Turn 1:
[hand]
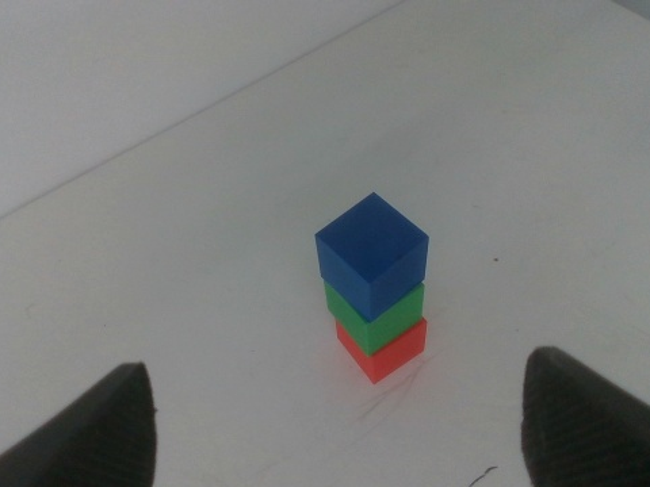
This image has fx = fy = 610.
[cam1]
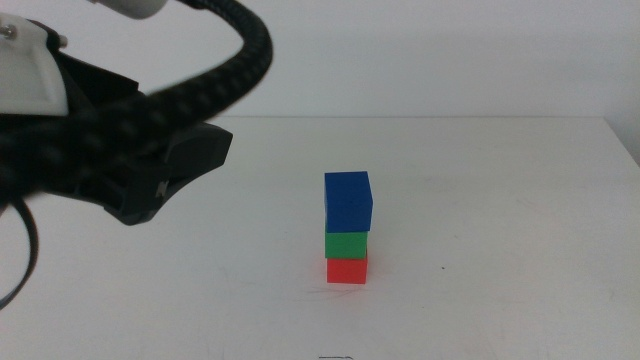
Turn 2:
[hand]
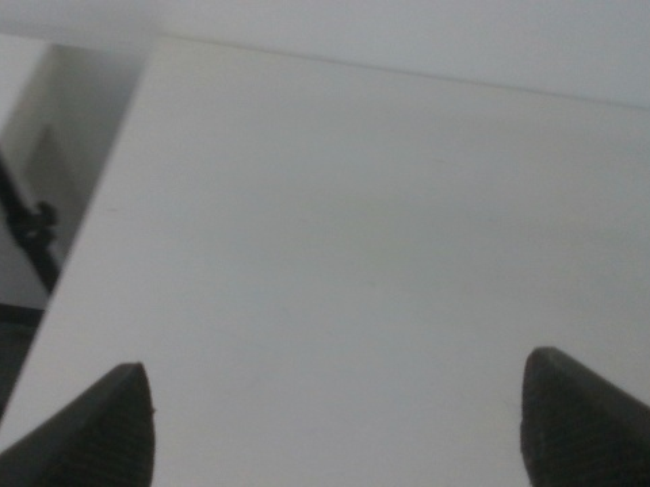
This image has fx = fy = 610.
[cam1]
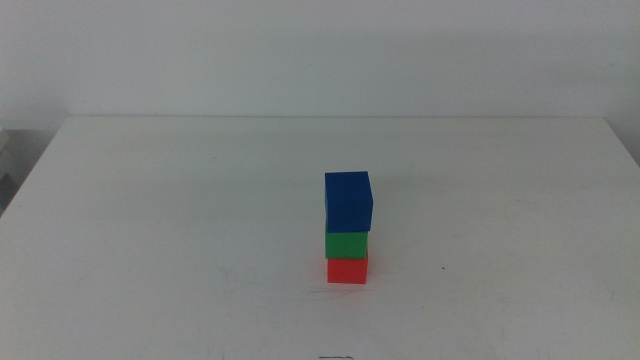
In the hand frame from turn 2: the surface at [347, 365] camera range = 44 cm
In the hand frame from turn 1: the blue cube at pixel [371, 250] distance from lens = 37 cm
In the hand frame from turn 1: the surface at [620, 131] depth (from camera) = 60 cm
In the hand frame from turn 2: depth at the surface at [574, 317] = 48 cm
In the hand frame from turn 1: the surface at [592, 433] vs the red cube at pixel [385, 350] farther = the red cube at pixel [385, 350]
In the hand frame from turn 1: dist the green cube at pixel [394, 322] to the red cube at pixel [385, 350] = 3 cm
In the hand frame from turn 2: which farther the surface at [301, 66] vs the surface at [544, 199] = the surface at [301, 66]
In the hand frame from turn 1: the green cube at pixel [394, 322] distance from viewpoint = 42 cm
